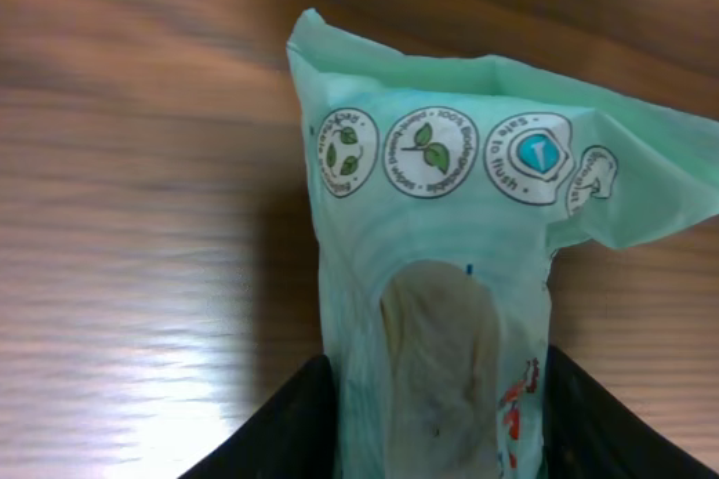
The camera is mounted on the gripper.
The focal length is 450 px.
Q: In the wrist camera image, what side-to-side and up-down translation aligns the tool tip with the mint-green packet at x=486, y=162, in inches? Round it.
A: 0 right / 2 up
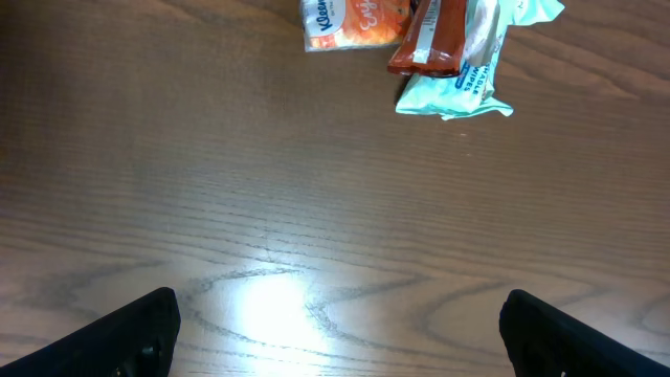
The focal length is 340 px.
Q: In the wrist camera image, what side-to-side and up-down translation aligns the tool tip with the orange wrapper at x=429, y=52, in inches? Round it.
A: 2 right / 2 up
